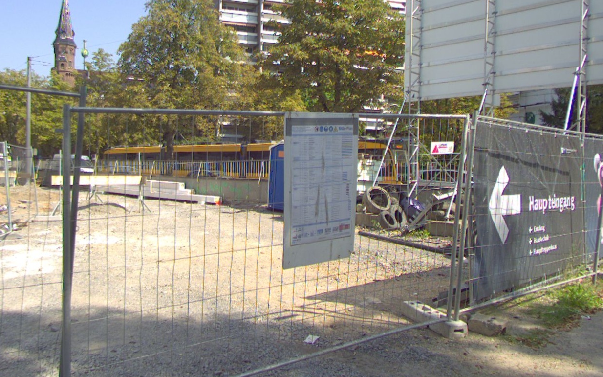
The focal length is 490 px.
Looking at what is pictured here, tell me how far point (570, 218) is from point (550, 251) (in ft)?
2.53

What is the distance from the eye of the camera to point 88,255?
7847 millimetres

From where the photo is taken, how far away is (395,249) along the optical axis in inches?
376

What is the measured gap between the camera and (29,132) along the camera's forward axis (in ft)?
131

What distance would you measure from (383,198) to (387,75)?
900 cm

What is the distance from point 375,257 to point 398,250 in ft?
3.39

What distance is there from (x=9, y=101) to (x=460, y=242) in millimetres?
56855

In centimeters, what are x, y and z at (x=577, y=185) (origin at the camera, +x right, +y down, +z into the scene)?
(358, -5, 694)

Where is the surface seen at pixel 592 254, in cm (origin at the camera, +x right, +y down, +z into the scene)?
(397, 87, 736)

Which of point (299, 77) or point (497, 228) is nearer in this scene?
point (497, 228)

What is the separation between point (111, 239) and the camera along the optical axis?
9.50 metres

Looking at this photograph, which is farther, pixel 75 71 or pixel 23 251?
pixel 75 71

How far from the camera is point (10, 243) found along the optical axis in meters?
8.73

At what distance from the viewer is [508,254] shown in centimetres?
557

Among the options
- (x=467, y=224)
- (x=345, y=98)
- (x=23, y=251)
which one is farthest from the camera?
(x=345, y=98)

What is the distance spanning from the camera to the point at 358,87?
73.6 feet

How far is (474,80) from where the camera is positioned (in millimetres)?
13629

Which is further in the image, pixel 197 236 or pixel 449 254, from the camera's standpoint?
pixel 197 236

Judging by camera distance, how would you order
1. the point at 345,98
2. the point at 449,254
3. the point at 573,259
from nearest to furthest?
the point at 573,259 < the point at 449,254 < the point at 345,98

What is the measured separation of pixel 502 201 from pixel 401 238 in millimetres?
5025

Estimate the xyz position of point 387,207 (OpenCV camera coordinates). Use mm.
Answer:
(2069, 432, 12425)

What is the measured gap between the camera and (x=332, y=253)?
8889 mm

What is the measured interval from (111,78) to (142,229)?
29.8 m
